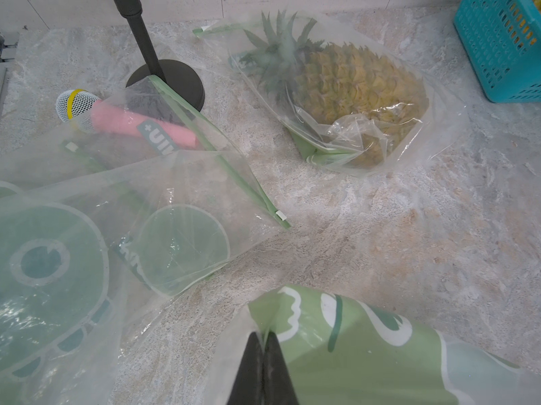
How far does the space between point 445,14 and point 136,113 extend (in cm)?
57.3

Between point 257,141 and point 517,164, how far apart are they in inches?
15.29

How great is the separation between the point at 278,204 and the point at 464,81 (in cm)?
38.3

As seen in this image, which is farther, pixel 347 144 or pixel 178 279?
pixel 178 279

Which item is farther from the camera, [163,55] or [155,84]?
[163,55]

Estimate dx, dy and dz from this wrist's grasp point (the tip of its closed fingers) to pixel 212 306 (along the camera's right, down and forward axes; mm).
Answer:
(-64, 57, 159)

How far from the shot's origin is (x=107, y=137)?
0.30 meters

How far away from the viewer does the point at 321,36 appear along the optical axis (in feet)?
0.95

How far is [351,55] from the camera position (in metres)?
0.26

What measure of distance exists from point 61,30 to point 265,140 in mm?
383

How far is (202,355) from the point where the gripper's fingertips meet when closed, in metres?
0.19

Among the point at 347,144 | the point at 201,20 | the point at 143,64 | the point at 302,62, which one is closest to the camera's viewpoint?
the point at 347,144

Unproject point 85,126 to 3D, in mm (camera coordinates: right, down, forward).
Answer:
(-242, -93, 294)

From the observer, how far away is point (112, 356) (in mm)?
227

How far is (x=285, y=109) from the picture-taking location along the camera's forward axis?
0.27m

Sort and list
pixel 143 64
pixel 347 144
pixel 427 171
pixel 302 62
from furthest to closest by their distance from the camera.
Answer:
1. pixel 143 64
2. pixel 427 171
3. pixel 302 62
4. pixel 347 144

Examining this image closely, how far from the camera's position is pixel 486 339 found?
0.26 m

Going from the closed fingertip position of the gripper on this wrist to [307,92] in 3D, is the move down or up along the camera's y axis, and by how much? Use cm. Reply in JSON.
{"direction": "up", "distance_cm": 17.1}

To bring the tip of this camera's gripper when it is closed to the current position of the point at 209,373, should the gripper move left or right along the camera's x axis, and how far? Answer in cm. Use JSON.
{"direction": "left", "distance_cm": 6.2}

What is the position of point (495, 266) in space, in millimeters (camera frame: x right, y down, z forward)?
(288, 78, 293)

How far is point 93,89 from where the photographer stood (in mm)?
341

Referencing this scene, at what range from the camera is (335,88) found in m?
0.25

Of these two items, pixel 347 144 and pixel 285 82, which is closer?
pixel 347 144

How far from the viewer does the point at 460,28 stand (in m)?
0.42

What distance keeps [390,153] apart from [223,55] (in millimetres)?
303

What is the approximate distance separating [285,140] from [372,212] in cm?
15.2

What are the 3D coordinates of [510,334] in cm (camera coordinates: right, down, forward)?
(28.4, 14.6, 26.7)
